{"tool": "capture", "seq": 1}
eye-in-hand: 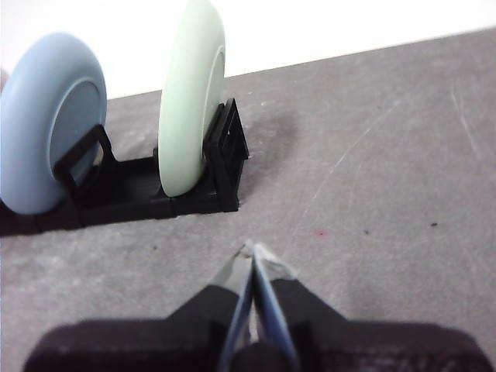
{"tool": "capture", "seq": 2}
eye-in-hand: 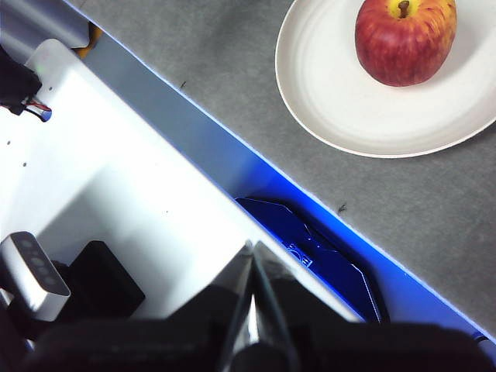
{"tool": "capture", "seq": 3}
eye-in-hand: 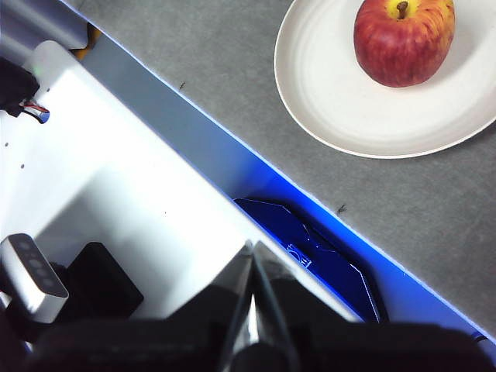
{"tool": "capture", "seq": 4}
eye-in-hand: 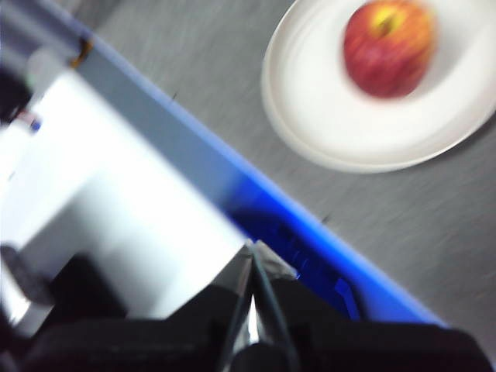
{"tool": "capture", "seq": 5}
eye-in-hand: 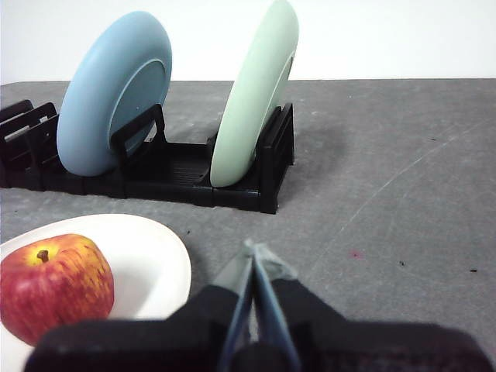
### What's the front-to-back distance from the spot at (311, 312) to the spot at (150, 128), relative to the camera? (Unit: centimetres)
37.1 centimetres

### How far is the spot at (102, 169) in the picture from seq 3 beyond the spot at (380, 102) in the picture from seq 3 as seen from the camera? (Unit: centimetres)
9.5 centimetres

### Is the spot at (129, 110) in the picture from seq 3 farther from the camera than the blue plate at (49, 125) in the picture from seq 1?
yes

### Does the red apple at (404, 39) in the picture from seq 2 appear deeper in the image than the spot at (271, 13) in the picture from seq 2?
no

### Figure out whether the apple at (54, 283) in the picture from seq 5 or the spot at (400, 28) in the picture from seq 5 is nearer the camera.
the apple at (54, 283) in the picture from seq 5

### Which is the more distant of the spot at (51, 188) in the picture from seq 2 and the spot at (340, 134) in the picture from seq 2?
the spot at (51, 188) in the picture from seq 2

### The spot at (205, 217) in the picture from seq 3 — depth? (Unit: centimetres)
33.7 centimetres

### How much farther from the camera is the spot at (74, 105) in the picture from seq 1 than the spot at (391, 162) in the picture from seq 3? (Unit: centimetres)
7.4 centimetres

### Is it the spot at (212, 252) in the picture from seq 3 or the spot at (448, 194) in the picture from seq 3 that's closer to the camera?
the spot at (448, 194) in the picture from seq 3

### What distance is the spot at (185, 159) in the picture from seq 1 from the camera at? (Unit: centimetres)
30.4 centimetres

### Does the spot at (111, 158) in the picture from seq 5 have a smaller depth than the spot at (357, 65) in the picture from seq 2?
no

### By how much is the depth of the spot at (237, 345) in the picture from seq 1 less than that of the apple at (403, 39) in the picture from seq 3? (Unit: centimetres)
14.6 centimetres

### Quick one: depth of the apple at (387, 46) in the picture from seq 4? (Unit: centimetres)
25.1 centimetres

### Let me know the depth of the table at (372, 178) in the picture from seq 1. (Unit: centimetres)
35.3 centimetres

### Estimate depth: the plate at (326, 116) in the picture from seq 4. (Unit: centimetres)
32.5 centimetres

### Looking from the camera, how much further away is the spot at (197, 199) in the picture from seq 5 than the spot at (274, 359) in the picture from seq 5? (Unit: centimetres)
30.5 centimetres

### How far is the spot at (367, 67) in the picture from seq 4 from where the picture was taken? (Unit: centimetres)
26.2 centimetres

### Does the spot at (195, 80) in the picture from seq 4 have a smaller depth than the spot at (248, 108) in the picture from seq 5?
no

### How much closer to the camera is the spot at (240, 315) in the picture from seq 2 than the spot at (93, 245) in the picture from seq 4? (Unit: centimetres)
28.4 centimetres

